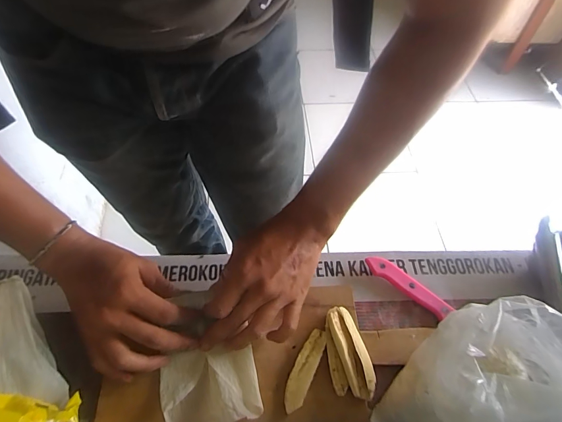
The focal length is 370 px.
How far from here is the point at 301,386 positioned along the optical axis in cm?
35.4

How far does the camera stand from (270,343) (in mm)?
388

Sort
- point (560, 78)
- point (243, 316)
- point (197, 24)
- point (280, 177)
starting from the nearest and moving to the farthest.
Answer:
point (197, 24)
point (243, 316)
point (280, 177)
point (560, 78)

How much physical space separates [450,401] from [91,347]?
0.31 meters

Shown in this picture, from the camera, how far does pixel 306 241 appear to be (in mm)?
376

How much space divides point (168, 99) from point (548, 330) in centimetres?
42.3

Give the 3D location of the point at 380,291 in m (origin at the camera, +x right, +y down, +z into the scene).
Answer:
(0.117, 0.095, 0.434)

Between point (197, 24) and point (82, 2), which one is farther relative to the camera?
point (197, 24)

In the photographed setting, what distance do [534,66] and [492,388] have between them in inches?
89.80

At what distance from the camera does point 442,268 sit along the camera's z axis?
1.487ft

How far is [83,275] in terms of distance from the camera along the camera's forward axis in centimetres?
35.3

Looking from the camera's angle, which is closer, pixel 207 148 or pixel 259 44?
pixel 259 44

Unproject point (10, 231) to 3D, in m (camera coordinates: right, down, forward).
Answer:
(-0.252, 0.019, 0.345)

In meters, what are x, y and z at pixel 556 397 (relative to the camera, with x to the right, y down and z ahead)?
(0.209, 0.141, 0.280)

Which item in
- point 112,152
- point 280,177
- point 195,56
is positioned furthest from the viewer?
point 280,177

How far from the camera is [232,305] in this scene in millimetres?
351

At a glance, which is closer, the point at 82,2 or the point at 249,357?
the point at 82,2

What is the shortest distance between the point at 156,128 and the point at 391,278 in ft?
1.18

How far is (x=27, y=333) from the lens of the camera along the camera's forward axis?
31.5cm

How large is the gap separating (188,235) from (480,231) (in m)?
1.81

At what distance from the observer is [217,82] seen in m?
0.43

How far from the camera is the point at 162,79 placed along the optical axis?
1.305 ft

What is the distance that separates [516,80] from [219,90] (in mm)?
2207
